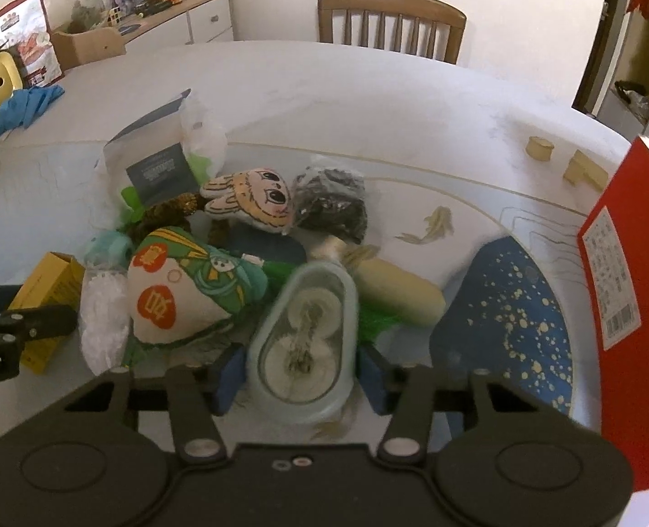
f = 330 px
What depth would a depth sensor at the camera report for the surface at <414, 82>? Measure in cm. No need to be exact.
Answer:
The surface at <414, 82> has a depth from the camera of 37 centimetres.
What's farther from the viewpoint: the surface at <307, 359> or the surface at <587, 177>?
Answer:
For the surface at <307, 359> versus the surface at <587, 177>, the deeper object is the surface at <587, 177>.
Which object has the greater depth, the surface at <240, 18> or the surface at <215, 330>?
Answer:
Of the surface at <240, 18> and the surface at <215, 330>, the more distant from the viewpoint is the surface at <240, 18>.
Give me the range from the camera to the surface at <448, 197>. Measure in cm. No need to be exact.
Answer:
The photo places the surface at <448, 197> at a depth of 24 centimetres.
